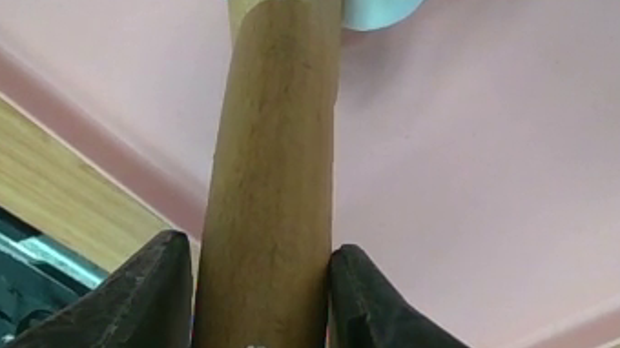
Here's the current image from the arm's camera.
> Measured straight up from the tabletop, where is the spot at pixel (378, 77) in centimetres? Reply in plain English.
It's 0.0 cm up.
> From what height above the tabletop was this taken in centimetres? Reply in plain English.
The camera is at 20.7 cm.
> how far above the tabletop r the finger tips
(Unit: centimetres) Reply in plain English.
The drop is 10.9 cm.
